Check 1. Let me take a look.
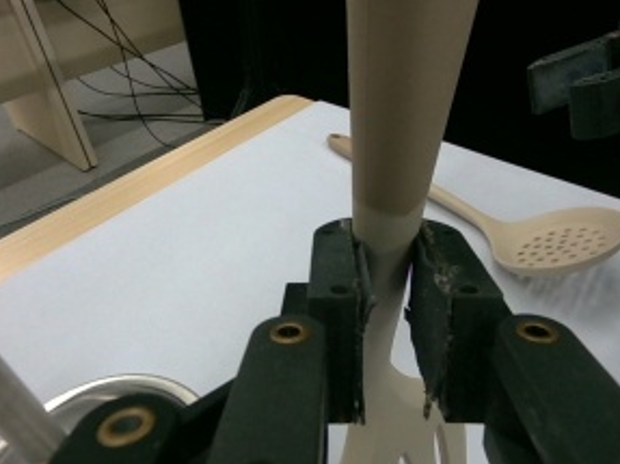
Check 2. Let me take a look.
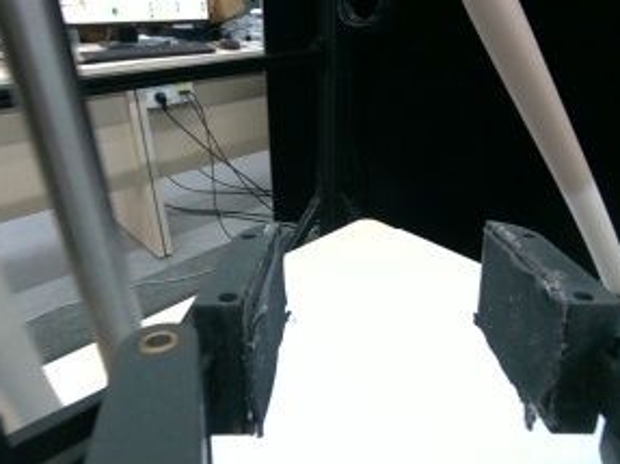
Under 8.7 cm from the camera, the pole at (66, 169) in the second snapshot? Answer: no
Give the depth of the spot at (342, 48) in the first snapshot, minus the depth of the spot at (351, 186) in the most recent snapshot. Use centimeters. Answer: -29.5 cm
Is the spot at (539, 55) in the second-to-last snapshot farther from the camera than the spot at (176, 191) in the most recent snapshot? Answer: no
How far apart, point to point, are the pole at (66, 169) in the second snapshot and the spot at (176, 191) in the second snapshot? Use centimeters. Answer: about 226.7 cm
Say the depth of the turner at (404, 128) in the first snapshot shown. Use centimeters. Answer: about 6.5 cm
